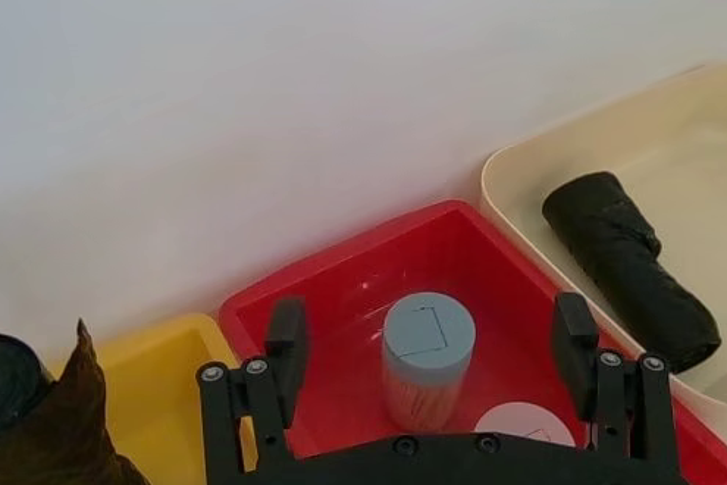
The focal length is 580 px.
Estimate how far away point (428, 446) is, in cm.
11.1
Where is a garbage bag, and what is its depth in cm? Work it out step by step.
Location: (632, 269)
Edges: (569, 183), (700, 363)
Size in the image = sqrt((700 - 569)^2 + (363 - 183)^2) = 223 px
True size ≈ 16.9 cm
Depth = focal length * true size / size in the image = 580 * 16.9 / 223 = 44.0 cm
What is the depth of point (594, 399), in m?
0.142
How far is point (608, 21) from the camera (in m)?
0.415
